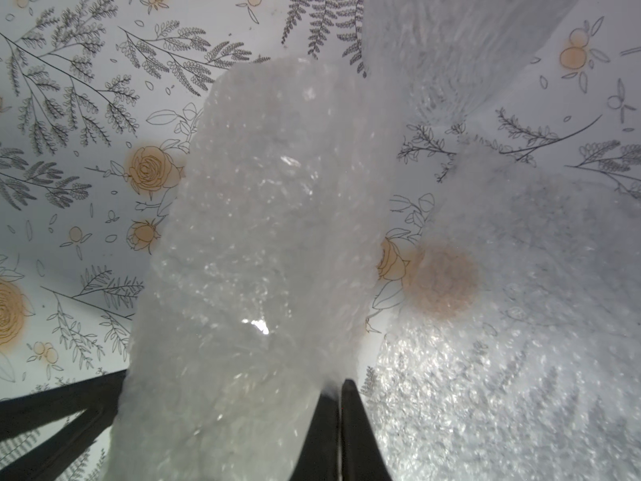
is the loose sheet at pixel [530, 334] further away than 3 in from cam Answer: Yes
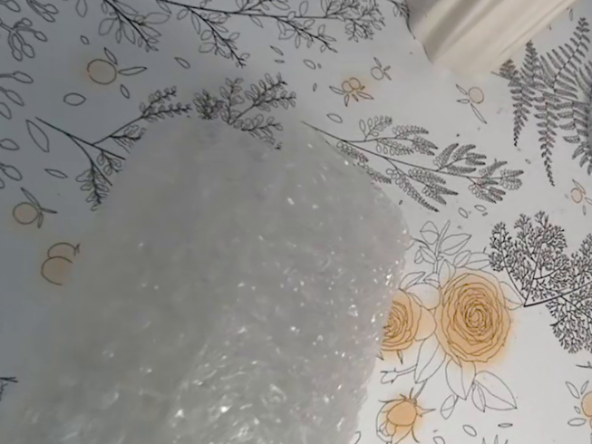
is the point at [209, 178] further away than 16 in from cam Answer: No
